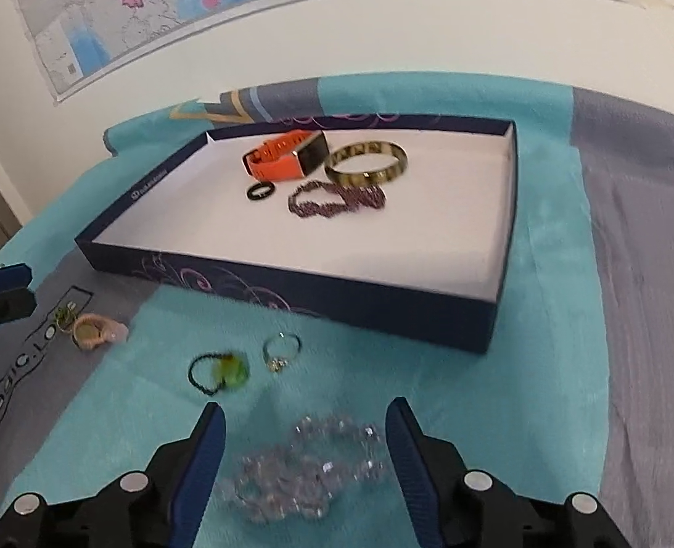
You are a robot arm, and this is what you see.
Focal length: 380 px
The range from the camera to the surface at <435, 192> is 23.7 centimetres.
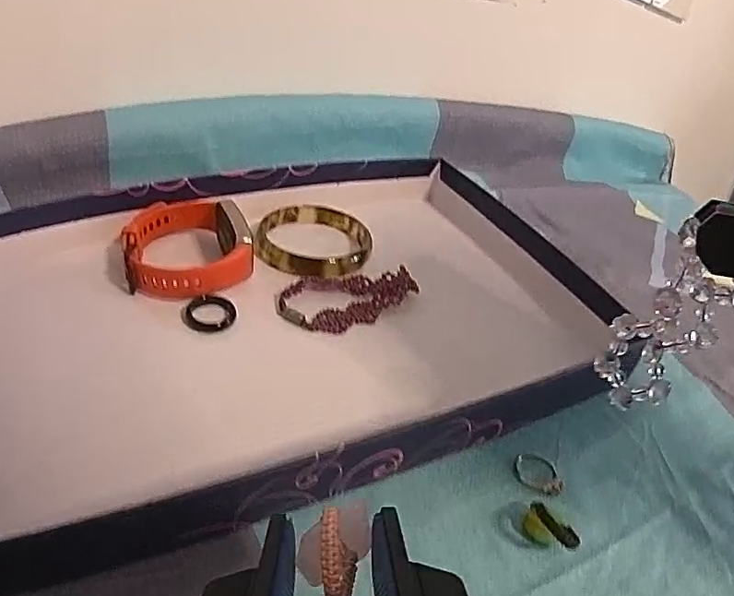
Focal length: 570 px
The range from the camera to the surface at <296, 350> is 23.7 centimetres.
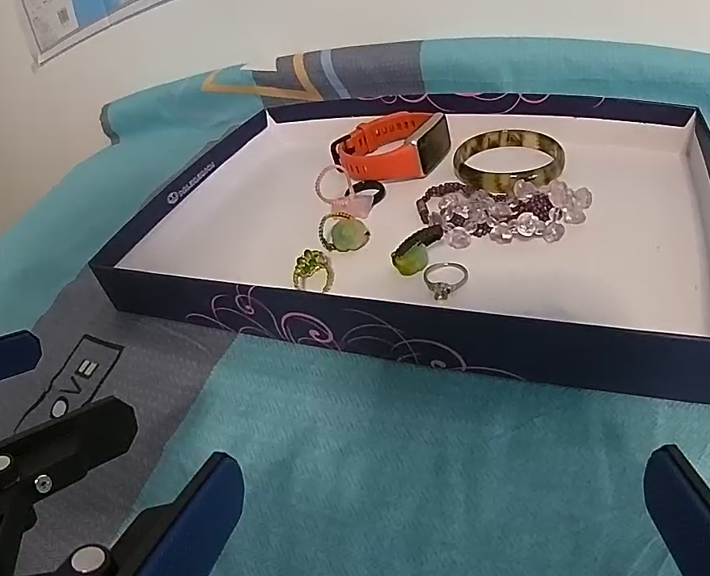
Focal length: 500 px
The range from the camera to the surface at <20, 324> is 28.0 centimetres.
